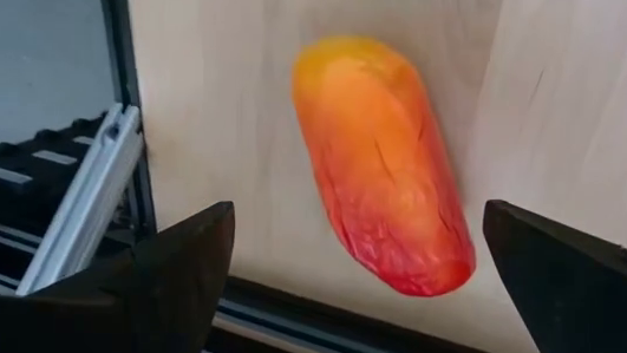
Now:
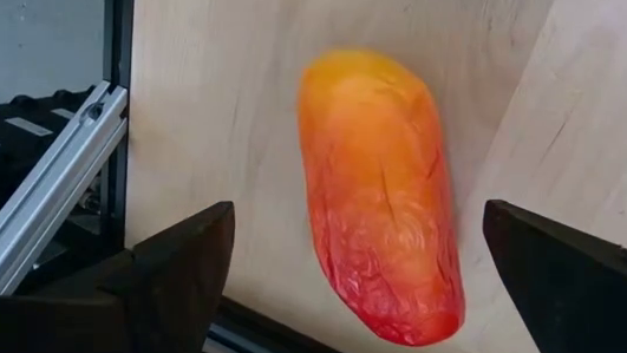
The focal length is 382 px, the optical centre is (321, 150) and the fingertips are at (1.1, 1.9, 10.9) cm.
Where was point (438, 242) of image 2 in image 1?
[438, 197]
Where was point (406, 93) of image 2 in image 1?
[388, 69]
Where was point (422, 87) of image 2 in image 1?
[403, 60]
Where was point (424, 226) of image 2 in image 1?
[422, 184]
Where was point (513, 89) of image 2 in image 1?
[489, 46]
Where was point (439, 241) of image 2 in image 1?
[438, 196]
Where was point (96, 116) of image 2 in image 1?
[114, 136]
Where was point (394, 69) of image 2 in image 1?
[375, 48]
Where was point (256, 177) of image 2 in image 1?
[269, 167]
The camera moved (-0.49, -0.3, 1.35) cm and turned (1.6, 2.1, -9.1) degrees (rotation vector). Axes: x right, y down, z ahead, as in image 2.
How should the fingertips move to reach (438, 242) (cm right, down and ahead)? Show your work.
In image 1: (438, 197)
Lens distortion: small
With the camera's turn undone = (438, 197) rotated by (-1.6, -2.1, 9.1) degrees = (414, 224)
Parallax in x = 414 - 438 = -24 px
Pixels from centre = 414 - 321 = 93 px
Depth = (focal length × move right - pixels from centre × move ahead) / parallax = (382 × (-0.49) - 93 × 1.35) / (-24) = (-187.18 - 125.55) / (-24) = -312.73 / (-24) = 13.0 cm
Right of the camera = (x - centre x) × depth / focal length = (438 - 321) × 13.0 / 382 = 4.0 cm
Down from the camera = (y - centre y) × depth / focal length = (242 - 150) × 13.0 / 382 = 3.1 cm
Offset = (right, down, depth) - fingertips = (4.0, 3.1, 13.0) - (1.1, 1.9, 10.9) = (2.9, 1.2, 2.1) cm
Between the fingers? no
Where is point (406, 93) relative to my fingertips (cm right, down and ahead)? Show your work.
In image 1: (388, 69)
Lens distortion: small
With the camera's turn undone = (388, 69) rotated by (-1.6, -2.1, 9.1) degrees = (384, 91)
Parallax in x = 384 - 406 = -22 px
Pixels from centre = 384 - 321 = 63 px
Depth = (focal length × move right - pixels from centre × move ahead) / parallax = (382 × (-0.49) - 63 × 1.35) / (-22) = (-187.18 - 85.05) / (-22) = -272.23 / (-22) = 12.4 cm
Right of the camera = (x - centre x) × depth / focal length = (406 - 321) × 12.4 / 382 = 2.8 cm
Down from the camera = (y - centre y) × depth / focal length = (93 - 150) × 12.4 / 382 = -1.9 cm
Offset = (right, down, depth) - fingertips = (2.8, -1.9, 12.4) - (1.1, 1.9, 10.9) = (1.7, -3.8, 1.5) cm
Between the fingers? no
